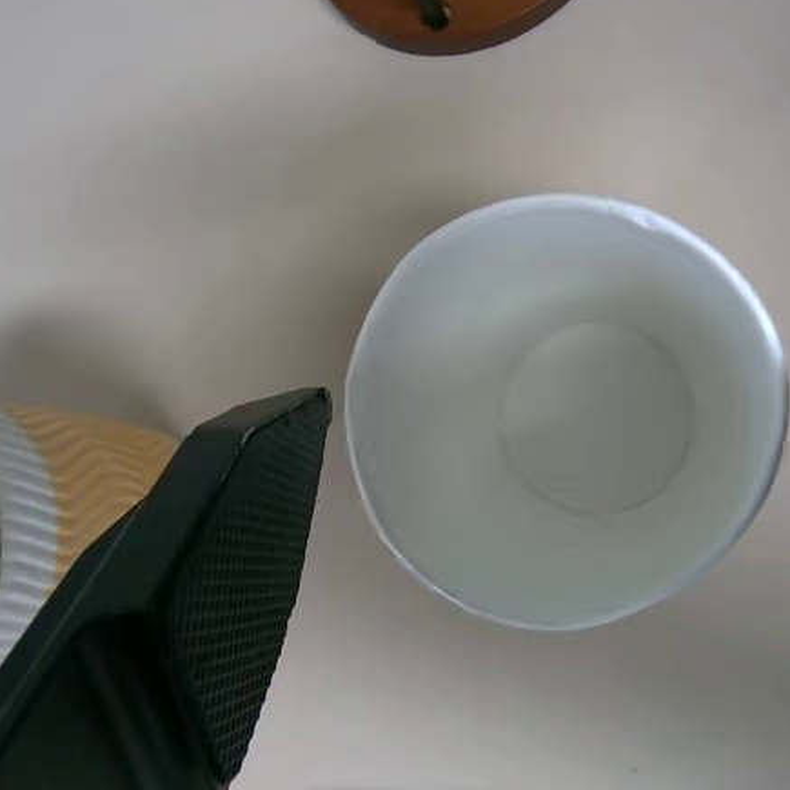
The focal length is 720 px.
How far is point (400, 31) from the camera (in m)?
0.226
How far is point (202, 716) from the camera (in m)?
0.064
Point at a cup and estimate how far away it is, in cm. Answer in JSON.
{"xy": [567, 404], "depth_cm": 20.5}
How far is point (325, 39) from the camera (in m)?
0.239
